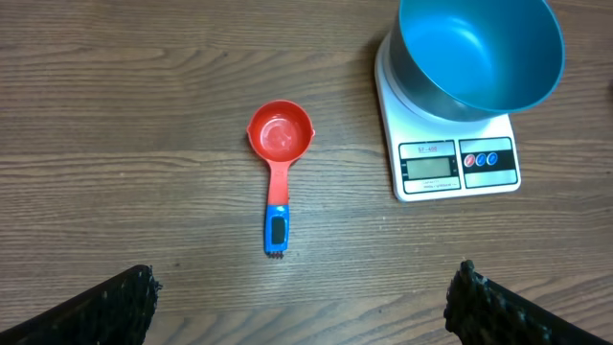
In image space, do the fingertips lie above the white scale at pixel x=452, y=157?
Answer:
No
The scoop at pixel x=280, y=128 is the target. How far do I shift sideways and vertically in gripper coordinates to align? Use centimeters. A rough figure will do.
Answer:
left by 3; down by 3
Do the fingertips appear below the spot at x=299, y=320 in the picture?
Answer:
No
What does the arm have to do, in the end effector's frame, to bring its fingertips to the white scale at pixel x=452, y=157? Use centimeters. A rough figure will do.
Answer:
right by 16; down by 6; forward by 25
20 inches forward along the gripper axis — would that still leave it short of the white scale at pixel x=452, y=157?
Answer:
No
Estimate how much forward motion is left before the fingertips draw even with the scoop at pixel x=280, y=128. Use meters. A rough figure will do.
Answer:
0.25
